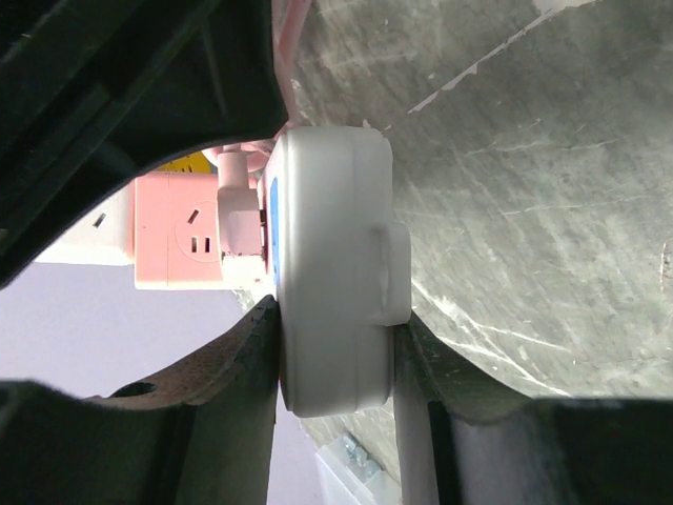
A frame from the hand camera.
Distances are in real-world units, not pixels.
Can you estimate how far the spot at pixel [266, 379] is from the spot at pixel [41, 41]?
8.2 cm
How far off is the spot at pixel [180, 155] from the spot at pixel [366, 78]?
14.7 cm
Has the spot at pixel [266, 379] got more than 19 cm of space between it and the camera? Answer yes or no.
no
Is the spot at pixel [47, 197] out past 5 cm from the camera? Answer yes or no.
yes
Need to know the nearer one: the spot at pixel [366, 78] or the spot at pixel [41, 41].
the spot at pixel [41, 41]
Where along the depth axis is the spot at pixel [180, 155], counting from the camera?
13.7 cm
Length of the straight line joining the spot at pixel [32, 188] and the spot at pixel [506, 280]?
20.6 cm
